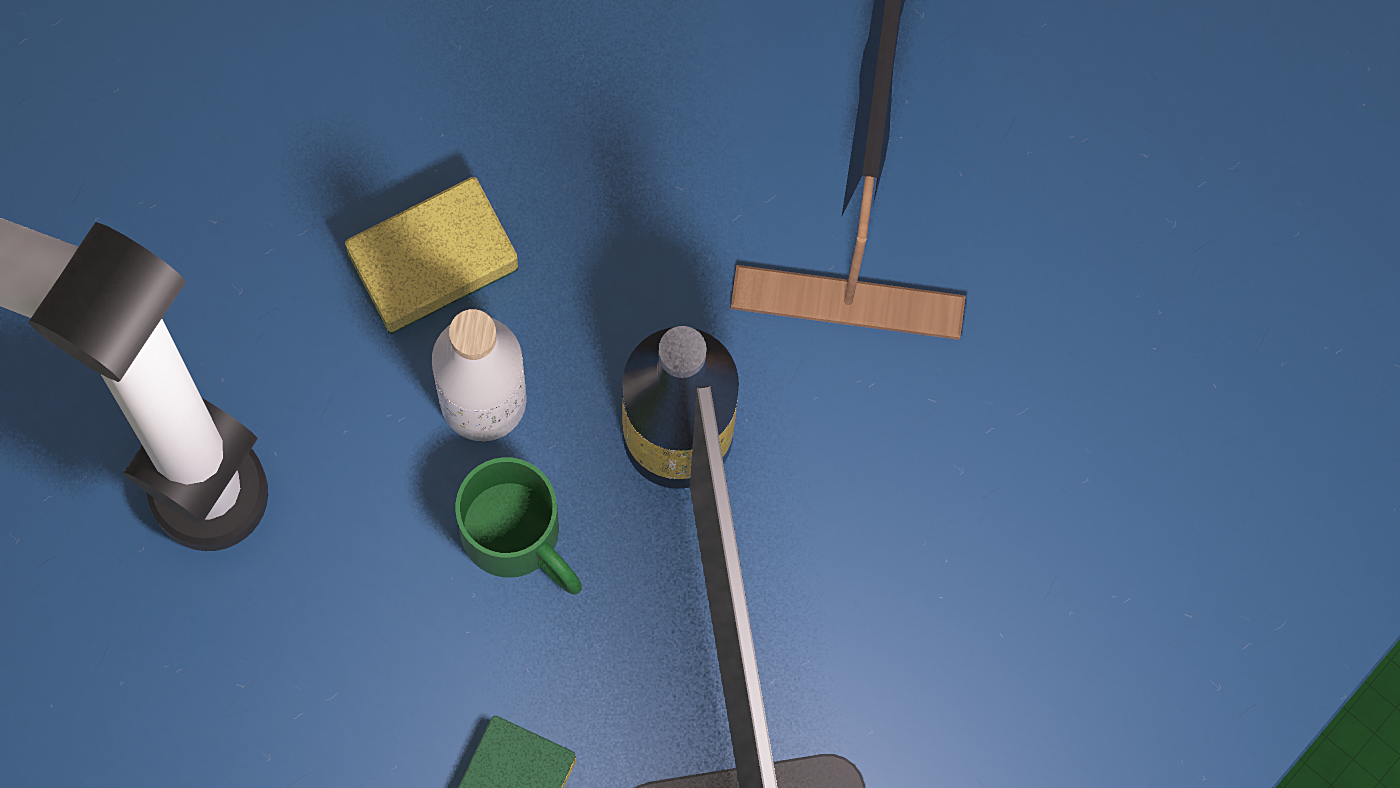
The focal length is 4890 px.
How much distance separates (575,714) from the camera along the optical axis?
10.953 ft

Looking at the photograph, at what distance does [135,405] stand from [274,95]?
0.539 m

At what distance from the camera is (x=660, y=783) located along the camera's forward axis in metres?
3.321

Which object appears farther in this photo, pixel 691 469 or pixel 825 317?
pixel 825 317

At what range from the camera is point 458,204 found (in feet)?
11.031

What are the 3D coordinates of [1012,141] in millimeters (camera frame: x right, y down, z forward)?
(218, -176, 3418)

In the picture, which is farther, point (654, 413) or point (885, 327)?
point (885, 327)

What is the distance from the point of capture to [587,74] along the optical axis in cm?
342.3

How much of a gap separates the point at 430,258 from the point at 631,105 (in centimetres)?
18.6

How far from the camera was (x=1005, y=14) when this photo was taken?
135.23 inches

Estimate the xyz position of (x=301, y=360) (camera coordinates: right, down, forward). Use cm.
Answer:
(-27.5, -2.3, 338.2)

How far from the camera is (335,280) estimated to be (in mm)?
3393

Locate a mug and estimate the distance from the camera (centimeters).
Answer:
(512, 522), 335.9 centimeters

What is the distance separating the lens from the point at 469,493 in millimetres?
3318

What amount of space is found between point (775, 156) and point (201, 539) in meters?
0.481

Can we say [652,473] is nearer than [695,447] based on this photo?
No

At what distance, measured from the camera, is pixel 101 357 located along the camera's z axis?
106.86 inches

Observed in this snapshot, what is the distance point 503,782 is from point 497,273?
13.90 inches
